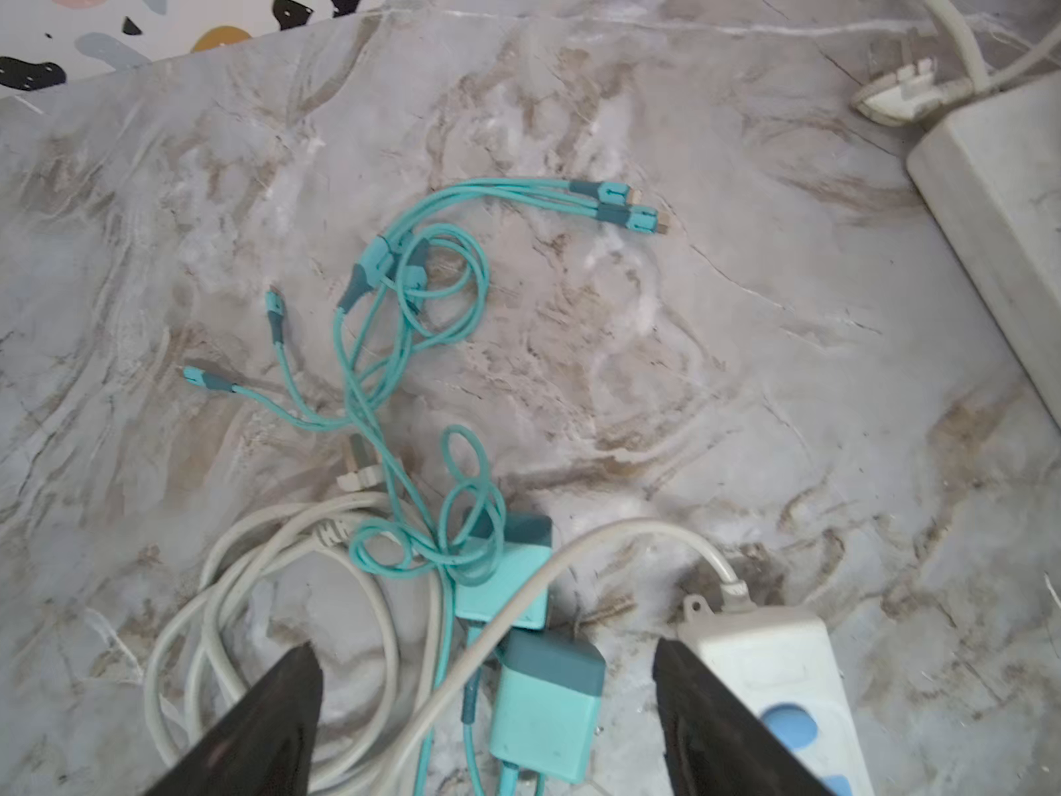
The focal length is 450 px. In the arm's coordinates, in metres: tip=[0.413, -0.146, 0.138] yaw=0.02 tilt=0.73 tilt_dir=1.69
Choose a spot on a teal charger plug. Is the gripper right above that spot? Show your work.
Teal charger plug: at (552, 670)
Where the gripper would land: (508, 610)
Offset right in the image: about 0.017 m
Offset up in the image: about -0.024 m
Image right, in the arm's axes = (cos(yaw), sin(yaw)) = (cos(0.02), sin(0.02)) = (1.000, 0.020)
Image up, in the arm's axes = (-sin(yaw), cos(yaw)) = (-0.020, 1.000)
Move = offset right * image right + offset up * image up = 0.017 * (1.000, 0.020) + (-0.024) * (-0.020, 1.000) = (0.017, -0.024) m
Goal = tip + move = (0.413, -0.146) + (0.017, -0.024) = (0.430, -0.170) m
Length of the move = sqrt(0.017^2 + (-0.024)^2) = 0.029 m
Lined up (within 0.02 m)? 0.029 >= 0.02, so no
